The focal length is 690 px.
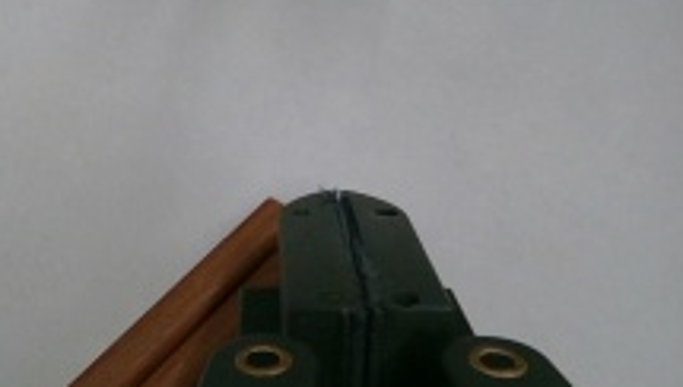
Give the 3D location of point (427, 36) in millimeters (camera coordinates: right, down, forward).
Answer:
(17, -33, 148)

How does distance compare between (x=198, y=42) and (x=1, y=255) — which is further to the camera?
(x=198, y=42)

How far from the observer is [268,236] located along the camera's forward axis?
0.358 ft

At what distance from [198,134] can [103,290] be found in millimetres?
34

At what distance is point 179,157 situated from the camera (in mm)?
122

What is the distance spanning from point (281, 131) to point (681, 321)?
0.254 ft

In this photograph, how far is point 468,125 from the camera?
0.450 feet

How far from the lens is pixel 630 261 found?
128 millimetres

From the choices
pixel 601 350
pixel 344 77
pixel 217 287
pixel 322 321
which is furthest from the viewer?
pixel 344 77

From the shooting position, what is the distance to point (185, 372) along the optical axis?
0.090 m

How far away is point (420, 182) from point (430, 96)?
0.021 m

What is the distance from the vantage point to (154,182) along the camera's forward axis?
0.387 ft

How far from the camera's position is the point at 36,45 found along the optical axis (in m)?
0.128

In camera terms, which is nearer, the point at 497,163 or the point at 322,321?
the point at 322,321

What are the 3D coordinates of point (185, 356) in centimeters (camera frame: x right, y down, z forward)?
(-2.1, 2.2, 9.1)

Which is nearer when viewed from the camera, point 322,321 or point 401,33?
point 322,321

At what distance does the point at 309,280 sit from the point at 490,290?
0.170 feet

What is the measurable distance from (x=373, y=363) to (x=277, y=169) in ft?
0.192

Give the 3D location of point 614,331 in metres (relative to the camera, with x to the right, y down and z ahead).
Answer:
(0.046, 0.023, 0.120)

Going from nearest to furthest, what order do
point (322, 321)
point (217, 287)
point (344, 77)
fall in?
1. point (322, 321)
2. point (217, 287)
3. point (344, 77)

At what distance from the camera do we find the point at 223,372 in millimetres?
62

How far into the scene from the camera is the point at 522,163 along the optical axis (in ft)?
0.442

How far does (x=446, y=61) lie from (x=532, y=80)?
0.059 feet
